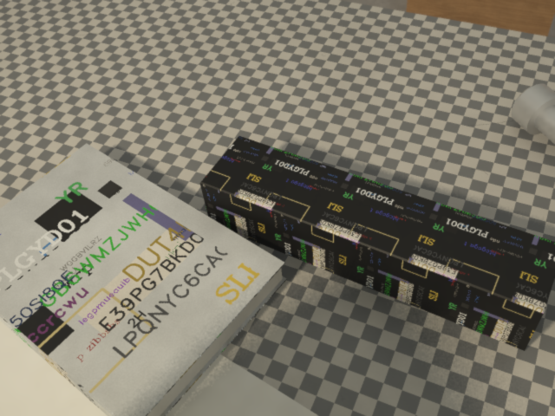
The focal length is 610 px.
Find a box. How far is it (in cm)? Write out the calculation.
Position in the image: (385, 239)
Opposite edges: (215, 165), (547, 299)
Span in pixels = sqrt((547 - 215)**2 + (299 - 165)**2) = 358 px
Real span ~ 19.9 cm
Depth = focal length * real span / span in pixels = 610 * 19.9 / 358 = 33.9 cm
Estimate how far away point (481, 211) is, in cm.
38.8
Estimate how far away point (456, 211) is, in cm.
33.7
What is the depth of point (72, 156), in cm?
42.0
